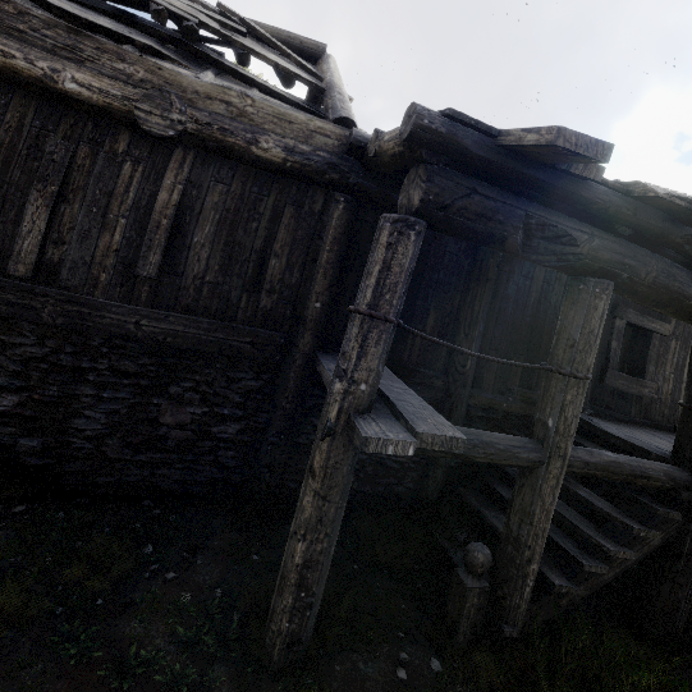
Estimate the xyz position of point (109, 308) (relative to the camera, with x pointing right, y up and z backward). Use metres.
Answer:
(-2.76, 0.45, -4.91)

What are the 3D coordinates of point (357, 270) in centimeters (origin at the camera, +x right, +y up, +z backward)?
(17, 107, -571)

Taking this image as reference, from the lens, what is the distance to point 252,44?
6881 millimetres

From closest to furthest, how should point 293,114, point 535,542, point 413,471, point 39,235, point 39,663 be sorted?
point 39,663 < point 535,542 < point 39,235 < point 293,114 < point 413,471

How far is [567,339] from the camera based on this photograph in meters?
4.18

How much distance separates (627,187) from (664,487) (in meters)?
3.50

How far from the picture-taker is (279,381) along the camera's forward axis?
5665 millimetres

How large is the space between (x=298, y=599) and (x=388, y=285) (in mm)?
2801

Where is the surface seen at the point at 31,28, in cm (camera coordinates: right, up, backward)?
(-338, 342, -440)

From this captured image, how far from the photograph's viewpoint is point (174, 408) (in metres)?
5.31

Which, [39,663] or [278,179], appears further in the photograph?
[278,179]

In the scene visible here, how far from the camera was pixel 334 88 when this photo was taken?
257 inches

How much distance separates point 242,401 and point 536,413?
11.9 ft

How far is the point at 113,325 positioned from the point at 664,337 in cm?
920

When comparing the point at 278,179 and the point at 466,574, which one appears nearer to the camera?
the point at 466,574

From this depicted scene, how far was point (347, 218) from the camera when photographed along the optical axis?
5.44m

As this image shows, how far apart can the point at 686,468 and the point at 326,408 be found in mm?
4622

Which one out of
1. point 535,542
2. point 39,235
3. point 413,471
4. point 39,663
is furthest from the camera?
point 413,471

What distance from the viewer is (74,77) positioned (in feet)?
14.7

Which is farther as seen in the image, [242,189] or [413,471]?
[413,471]

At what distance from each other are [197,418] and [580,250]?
485cm

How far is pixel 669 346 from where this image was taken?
7595 millimetres

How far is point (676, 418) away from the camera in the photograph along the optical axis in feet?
25.6
